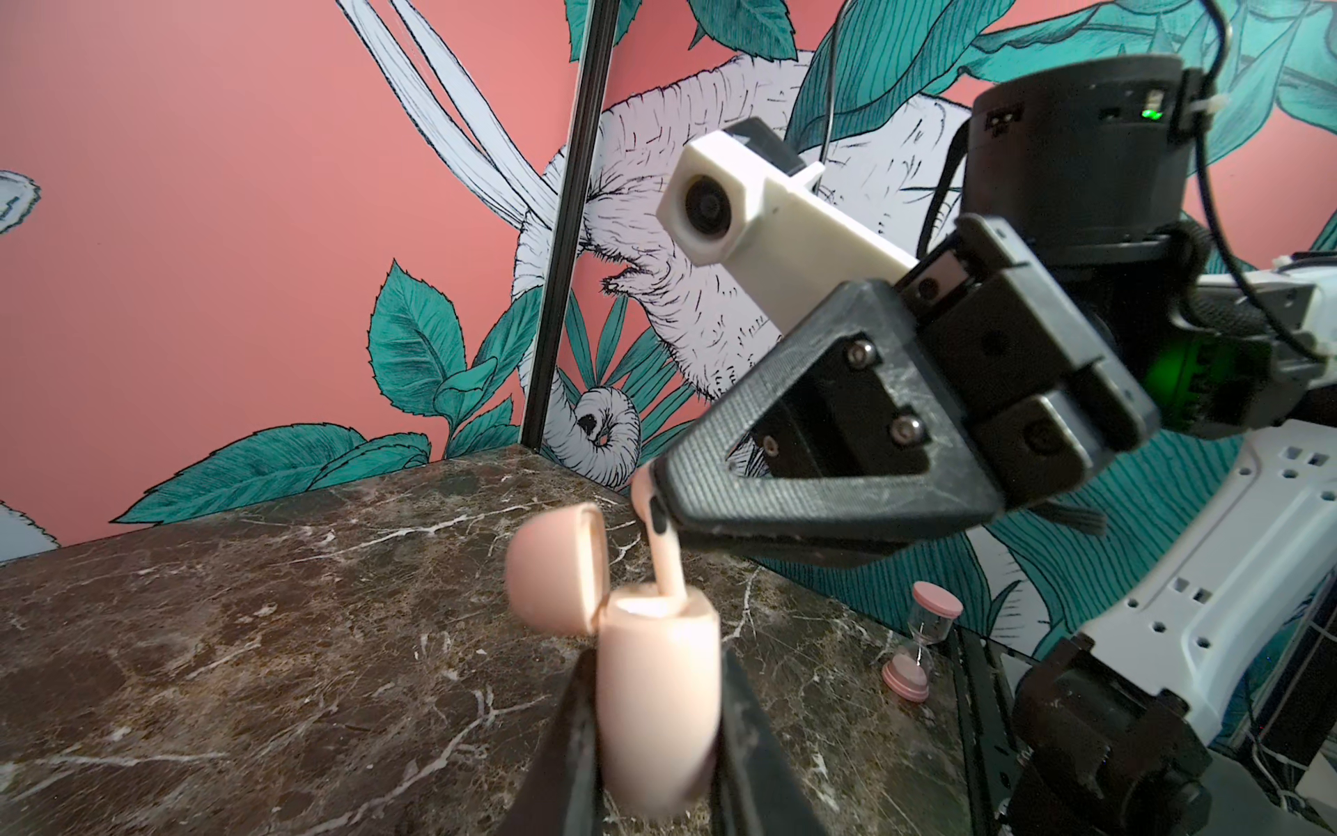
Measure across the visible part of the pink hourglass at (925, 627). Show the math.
Real size: about 11.1 cm
Edge pixels: (899, 694), (942, 587)
Apparent size = sqrt((942 - 899)^2 + (694 - 587)^2) = 115 px
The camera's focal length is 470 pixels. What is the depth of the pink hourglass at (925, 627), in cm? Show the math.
Distance = focal length * real size / apparent size = 470 * 11.1 / 115 = 45.4 cm
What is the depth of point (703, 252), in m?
0.17
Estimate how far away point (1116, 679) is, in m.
0.30
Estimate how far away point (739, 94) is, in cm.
69.6
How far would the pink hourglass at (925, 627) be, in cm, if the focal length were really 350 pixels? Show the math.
Distance = focal length * real size / apparent size = 350 * 11.1 / 115 = 33.8 cm
